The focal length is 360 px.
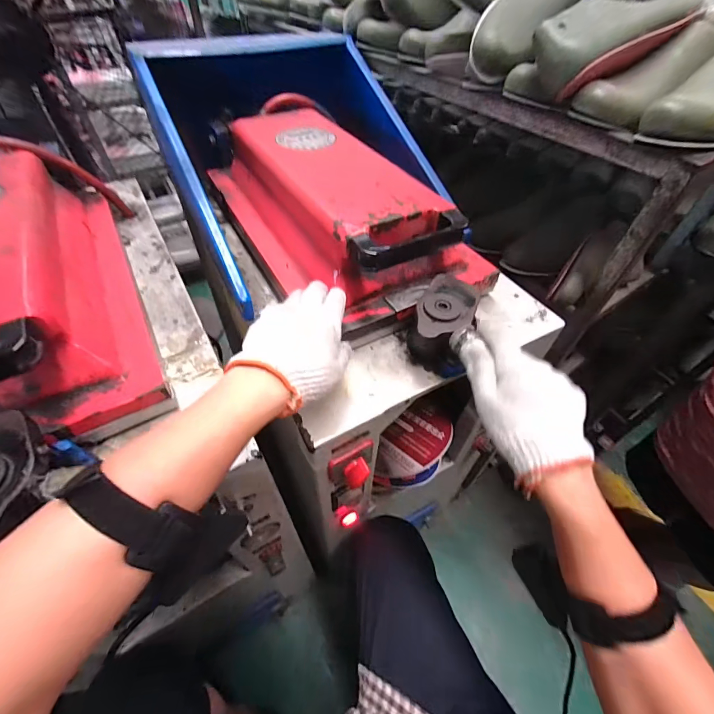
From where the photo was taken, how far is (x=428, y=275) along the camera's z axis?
0.486m

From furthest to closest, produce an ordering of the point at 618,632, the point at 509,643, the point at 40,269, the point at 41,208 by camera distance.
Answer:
the point at 509,643
the point at 41,208
the point at 40,269
the point at 618,632

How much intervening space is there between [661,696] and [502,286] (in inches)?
18.30

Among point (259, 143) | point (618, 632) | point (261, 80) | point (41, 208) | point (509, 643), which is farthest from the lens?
point (509, 643)

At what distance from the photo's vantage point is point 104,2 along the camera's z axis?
136.9 centimetres

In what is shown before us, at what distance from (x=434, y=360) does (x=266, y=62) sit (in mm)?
651

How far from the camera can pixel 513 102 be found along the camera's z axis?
0.513 m

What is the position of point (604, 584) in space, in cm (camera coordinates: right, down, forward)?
(19.1, 17.5, 27.9)

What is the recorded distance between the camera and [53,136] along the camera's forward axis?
38.87 inches

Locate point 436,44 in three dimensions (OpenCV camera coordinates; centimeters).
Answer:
(13.0, -51.3, 58.5)

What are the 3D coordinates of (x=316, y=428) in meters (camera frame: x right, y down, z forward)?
(-0.045, 0.078, 0.396)

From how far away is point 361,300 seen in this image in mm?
453

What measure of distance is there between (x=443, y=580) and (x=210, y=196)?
1186mm

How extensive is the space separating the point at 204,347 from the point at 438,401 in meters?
0.455

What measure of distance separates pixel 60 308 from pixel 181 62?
1.642ft

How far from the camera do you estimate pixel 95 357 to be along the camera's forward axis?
0.365 m

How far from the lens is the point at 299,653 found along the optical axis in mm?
924

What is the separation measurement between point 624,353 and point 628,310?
0.296ft

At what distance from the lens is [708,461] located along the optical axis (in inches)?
24.63

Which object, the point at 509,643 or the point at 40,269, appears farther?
the point at 509,643

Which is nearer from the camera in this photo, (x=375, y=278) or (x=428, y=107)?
(x=375, y=278)

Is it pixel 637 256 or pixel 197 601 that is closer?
pixel 637 256

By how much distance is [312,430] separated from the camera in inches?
15.48
